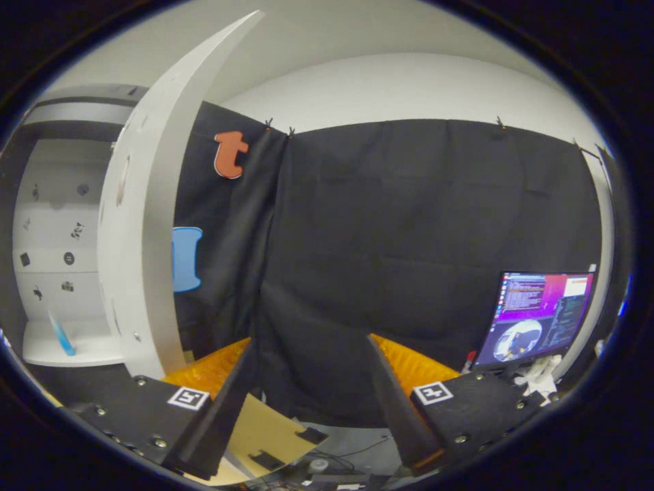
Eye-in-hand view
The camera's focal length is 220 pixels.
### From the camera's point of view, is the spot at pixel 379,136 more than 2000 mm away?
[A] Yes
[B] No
B

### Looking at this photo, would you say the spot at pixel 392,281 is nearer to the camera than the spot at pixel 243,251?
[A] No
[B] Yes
B

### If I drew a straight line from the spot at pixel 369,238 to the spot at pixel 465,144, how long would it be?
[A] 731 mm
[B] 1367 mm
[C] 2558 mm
A

